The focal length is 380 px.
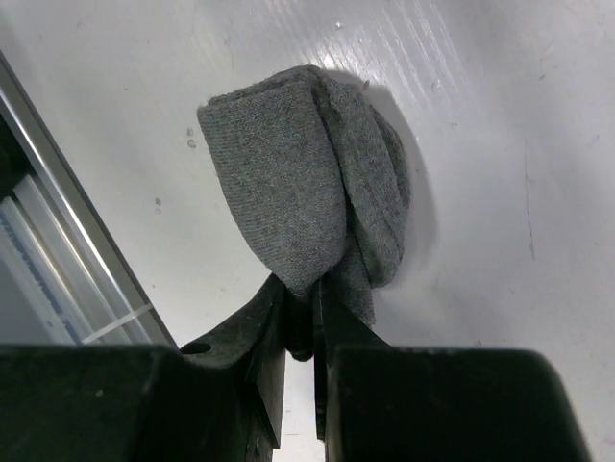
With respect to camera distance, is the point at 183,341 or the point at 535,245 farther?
the point at 183,341

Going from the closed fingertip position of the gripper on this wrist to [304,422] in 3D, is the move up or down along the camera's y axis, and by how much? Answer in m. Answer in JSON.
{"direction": "down", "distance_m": 0.083}

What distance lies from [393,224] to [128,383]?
102 mm

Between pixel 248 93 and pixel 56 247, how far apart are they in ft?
0.626

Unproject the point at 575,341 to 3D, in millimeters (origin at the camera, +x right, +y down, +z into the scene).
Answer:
(92, 40, 133)

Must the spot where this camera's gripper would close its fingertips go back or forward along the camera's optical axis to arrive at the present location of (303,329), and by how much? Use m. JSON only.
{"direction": "back", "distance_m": 0.025}

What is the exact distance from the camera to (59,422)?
0.099 feet

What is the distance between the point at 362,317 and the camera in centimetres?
13.8

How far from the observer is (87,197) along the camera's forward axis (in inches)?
8.32

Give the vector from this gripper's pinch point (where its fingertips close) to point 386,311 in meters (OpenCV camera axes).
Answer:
(0.035, 0.016, 0.010)

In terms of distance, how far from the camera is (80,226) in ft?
0.719

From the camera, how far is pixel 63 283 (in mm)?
240

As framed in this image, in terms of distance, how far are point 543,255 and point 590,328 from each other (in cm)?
3.1

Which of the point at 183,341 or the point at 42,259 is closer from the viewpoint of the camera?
the point at 183,341

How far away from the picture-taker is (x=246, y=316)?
0.308 ft

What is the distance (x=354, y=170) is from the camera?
0.118 m

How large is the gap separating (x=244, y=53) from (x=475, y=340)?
0.476ft

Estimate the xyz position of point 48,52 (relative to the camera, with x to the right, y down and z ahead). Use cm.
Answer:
(-13.6, -9.0, 19.0)

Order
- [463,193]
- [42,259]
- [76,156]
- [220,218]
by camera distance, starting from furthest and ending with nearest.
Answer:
[42,259]
[76,156]
[220,218]
[463,193]

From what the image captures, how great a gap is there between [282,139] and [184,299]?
0.415ft

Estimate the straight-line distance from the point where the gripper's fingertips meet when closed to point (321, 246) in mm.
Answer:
33

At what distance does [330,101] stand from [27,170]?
20.5cm

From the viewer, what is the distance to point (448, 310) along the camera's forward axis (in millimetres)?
148

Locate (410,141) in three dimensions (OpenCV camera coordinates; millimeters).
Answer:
(34, -31, 135)

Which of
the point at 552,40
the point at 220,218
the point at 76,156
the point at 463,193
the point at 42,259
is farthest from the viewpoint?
the point at 42,259

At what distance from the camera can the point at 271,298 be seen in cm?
10.7

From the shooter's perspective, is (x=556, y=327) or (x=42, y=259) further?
(x=42, y=259)
